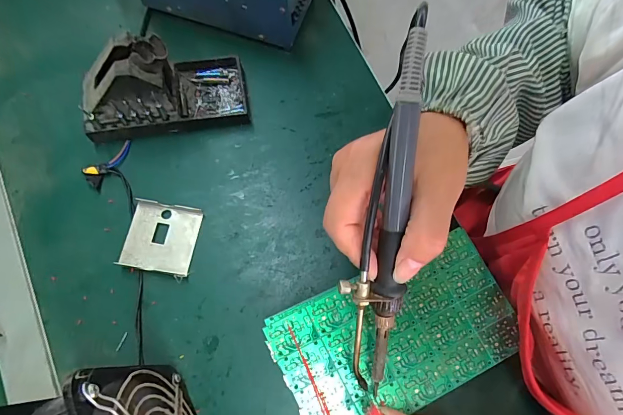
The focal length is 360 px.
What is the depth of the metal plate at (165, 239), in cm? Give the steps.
Endpoints: (171, 205), (153, 272)
True size ≈ 6.8 cm
Size in pixels = sqrt((171 - 153)^2 + (272 - 205)^2) = 69 px
Depth = focal length * true size / size in pixels = 360 * 6.8 / 69 = 35.5 cm
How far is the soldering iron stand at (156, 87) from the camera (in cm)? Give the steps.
Endpoints: (81, 95), (244, 72)
True size ≈ 16.2 cm
Size in pixels = sqrt((244 - 81)^2 + (95 - 72)^2) = 165 px
Depth = focal length * true size / size in pixels = 360 * 16.2 / 165 = 35.3 cm
